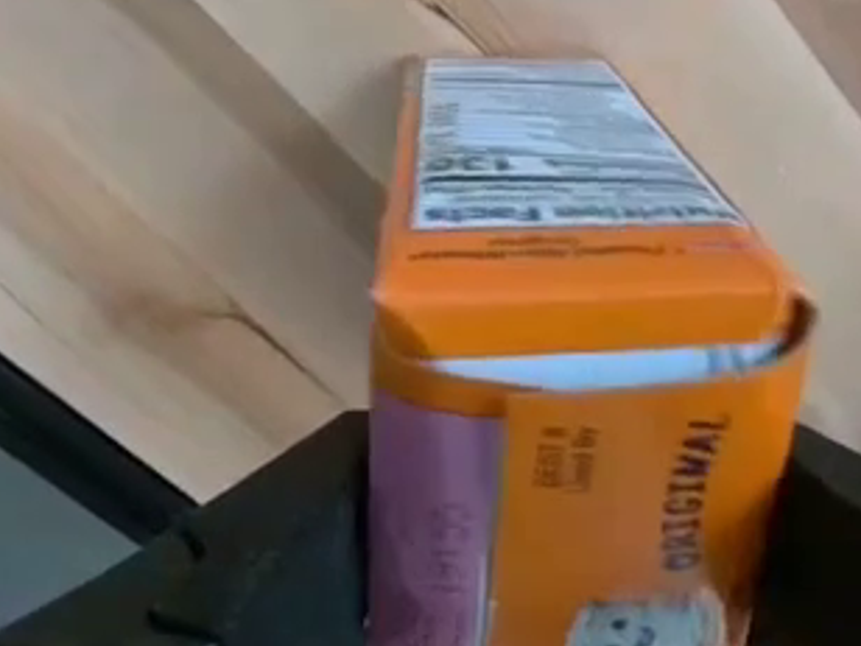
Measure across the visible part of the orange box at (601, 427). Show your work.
Physical size: about 3.7 cm
Opposite edges: (371, 423), (788, 432)
Size in pixels = sqrt((788 - 371)^2 + (432 - 423)^2) = 417 px
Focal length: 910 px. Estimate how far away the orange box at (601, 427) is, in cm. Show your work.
Depth = focal length * physical size / size in pixels = 910 * 3.7 / 417 = 8.1 cm
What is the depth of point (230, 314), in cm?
21.6
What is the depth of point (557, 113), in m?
0.14
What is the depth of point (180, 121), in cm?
19.5
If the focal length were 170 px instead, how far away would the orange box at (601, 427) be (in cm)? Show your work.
Depth = focal length * physical size / size in pixels = 170 * 3.7 / 417 = 1.5 cm
